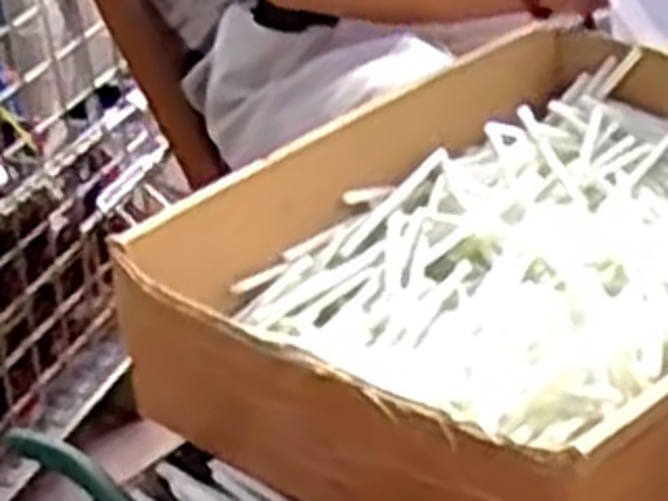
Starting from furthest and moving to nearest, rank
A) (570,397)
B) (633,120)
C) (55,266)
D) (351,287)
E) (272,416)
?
(55,266)
(633,120)
(351,287)
(272,416)
(570,397)

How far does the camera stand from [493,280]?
2.172 ft

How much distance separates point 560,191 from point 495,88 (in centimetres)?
6.9

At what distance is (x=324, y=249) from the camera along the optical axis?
0.708 m

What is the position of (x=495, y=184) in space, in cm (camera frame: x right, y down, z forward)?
(7.8, -3.2, 73.1)

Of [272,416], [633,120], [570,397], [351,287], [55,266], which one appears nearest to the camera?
[570,397]

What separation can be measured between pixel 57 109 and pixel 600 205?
0.784 metres

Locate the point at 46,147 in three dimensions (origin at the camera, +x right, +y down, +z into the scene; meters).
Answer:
(-0.262, -0.094, 1.382)

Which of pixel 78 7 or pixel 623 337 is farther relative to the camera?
pixel 78 7

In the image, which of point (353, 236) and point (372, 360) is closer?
point (372, 360)

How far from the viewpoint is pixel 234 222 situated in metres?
0.677

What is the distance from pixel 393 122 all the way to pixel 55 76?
72.8 cm

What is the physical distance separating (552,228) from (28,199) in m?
0.727

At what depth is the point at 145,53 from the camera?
52.40 inches

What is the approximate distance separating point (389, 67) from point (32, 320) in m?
0.572

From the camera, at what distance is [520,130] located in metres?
0.758

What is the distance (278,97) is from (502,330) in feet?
1.729

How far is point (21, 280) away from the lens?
134.1 centimetres

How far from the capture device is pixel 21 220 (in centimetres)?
131.1

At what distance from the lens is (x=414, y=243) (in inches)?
27.68

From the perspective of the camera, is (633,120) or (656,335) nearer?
(656,335)

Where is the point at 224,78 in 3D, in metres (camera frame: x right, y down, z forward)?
(-0.084, -0.132, 1.167)

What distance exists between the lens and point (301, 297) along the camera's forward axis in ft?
2.272
